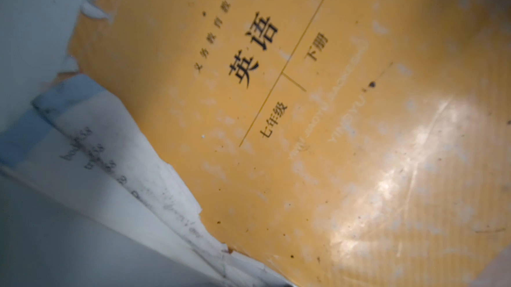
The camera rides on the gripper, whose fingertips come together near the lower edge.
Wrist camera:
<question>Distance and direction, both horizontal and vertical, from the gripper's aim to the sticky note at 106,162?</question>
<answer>Left by 2.5 inches / up by 2.2 inches.</answer>
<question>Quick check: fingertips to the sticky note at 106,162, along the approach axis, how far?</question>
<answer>0.4 inches.</answer>
